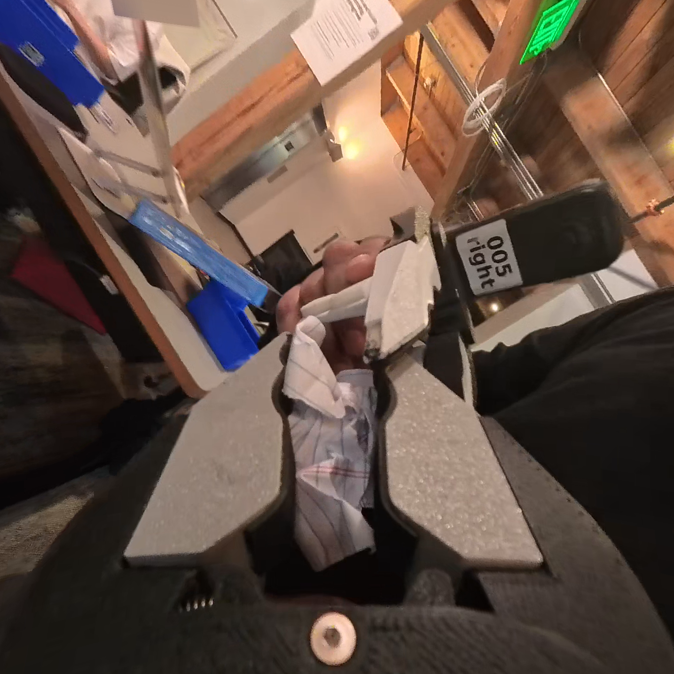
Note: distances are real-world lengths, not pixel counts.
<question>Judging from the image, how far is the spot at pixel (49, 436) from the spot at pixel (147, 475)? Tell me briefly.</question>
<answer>Close to 147.7 cm.</answer>
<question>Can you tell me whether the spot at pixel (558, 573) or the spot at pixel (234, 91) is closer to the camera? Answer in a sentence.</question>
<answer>I'd say the spot at pixel (558, 573).</answer>
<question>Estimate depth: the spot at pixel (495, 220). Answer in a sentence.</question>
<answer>I'd estimate 22.4 cm.</answer>
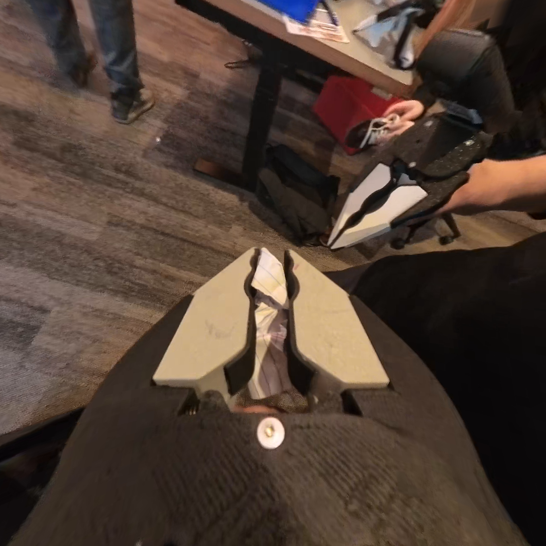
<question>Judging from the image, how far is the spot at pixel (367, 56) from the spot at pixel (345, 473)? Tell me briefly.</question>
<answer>Close to 86.2 cm.</answer>
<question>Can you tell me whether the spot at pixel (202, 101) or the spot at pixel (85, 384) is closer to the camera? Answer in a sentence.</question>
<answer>I'd say the spot at pixel (85, 384).</answer>
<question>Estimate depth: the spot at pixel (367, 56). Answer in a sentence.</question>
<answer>I'd estimate 60.4 cm.</answer>
